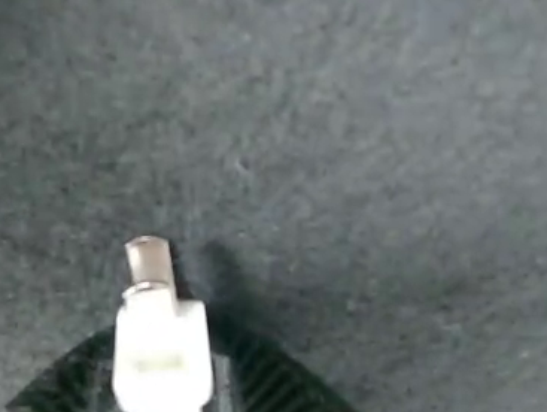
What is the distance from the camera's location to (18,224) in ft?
0.416

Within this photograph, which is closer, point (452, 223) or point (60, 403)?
point (60, 403)

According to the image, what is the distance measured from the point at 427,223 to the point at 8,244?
0.264 feet

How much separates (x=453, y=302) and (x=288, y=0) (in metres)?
0.069

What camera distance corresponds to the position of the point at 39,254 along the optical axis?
0.426 feet

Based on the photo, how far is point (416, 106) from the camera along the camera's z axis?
119 mm

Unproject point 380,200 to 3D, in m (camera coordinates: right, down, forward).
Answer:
(0.020, -0.001, 0.127)

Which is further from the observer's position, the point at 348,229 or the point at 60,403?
the point at 348,229

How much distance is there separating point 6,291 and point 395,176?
0.262ft

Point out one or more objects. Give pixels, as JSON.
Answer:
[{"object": "small white two-prong plug", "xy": [158, 354]}]

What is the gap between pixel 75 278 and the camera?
13.2 centimetres

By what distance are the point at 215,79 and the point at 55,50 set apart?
2.7 cm

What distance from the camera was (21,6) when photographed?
109mm

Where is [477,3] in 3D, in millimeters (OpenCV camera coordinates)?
(32, -31, 111)

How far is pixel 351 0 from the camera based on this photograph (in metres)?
0.110

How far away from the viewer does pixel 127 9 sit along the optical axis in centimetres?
10.9

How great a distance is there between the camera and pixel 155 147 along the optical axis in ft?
0.395
